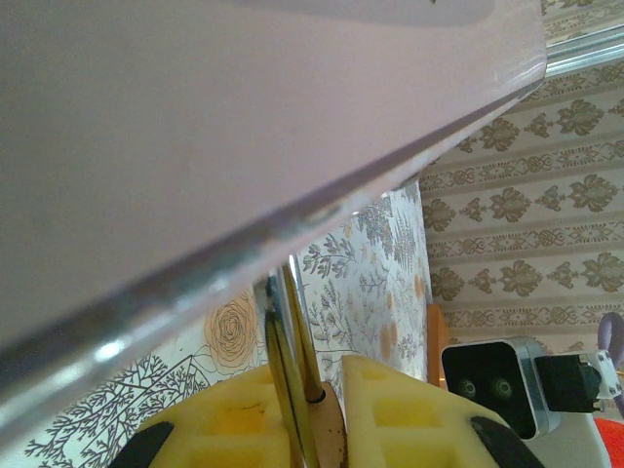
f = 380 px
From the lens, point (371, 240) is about 408 millimetres away.
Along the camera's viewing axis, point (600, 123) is 673 millimetres out.
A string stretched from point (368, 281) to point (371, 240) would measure 50 millimetres.
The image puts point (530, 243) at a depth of 707 millimetres.
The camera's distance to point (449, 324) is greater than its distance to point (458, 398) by 687 millimetres.
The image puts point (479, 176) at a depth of 754 millimetres.
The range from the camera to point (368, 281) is 379 millimetres.
